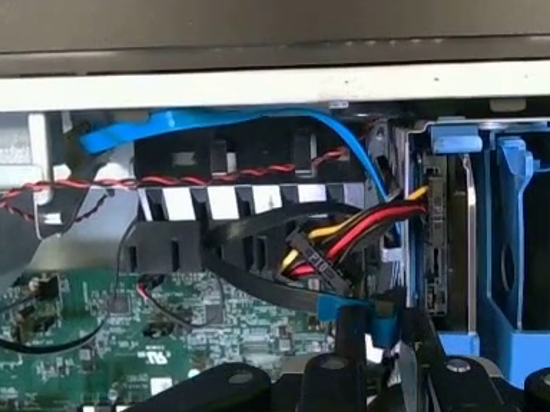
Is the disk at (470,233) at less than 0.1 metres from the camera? No
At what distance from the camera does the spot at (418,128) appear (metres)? 0.192 metres, roughly.
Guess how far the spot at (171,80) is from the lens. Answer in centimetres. Estimated at 18.4 centimetres.
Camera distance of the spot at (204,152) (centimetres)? Close to 25.5 centimetres.
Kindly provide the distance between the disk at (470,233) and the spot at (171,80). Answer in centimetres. Best guess: 11.6 centimetres.
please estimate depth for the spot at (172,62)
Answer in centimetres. 18.2 centimetres from the camera.
